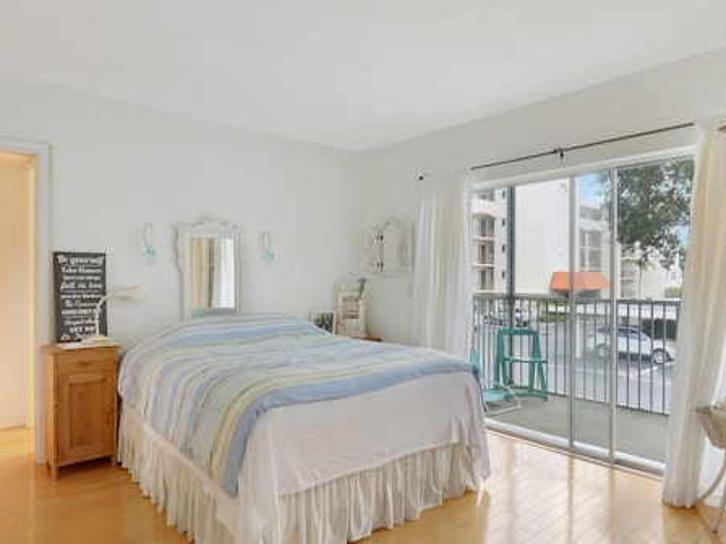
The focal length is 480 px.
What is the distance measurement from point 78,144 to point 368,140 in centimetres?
241

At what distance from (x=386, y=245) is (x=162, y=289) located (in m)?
2.06

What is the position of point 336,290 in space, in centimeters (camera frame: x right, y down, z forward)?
(-26, 20, 487)

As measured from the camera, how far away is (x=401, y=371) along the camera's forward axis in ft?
8.25

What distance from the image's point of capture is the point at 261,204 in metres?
4.41

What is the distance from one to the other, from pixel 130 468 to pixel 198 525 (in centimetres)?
120

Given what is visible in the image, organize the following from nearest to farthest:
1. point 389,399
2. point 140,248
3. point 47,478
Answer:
1. point 389,399
2. point 47,478
3. point 140,248

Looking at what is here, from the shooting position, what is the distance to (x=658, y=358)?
3180 millimetres

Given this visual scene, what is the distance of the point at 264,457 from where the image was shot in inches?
76.6

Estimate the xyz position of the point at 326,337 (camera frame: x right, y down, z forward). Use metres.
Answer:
(-0.28, 0.52, 3.78)

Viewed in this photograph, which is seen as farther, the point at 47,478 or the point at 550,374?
the point at 550,374

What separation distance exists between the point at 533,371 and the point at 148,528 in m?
3.01

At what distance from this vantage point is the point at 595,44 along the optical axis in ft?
8.82

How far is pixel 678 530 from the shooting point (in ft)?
7.56

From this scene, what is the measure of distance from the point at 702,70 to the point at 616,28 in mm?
698

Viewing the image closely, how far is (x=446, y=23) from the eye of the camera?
2531mm

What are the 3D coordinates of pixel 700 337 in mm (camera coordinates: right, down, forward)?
(1900, 370, 2595)

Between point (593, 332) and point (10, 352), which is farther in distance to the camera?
point (10, 352)

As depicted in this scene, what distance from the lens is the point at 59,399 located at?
123 inches

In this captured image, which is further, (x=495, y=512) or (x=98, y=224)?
(x=98, y=224)

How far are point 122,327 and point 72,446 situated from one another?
34.6 inches

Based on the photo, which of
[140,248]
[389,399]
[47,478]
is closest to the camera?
[389,399]

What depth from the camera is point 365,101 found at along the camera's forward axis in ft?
12.1
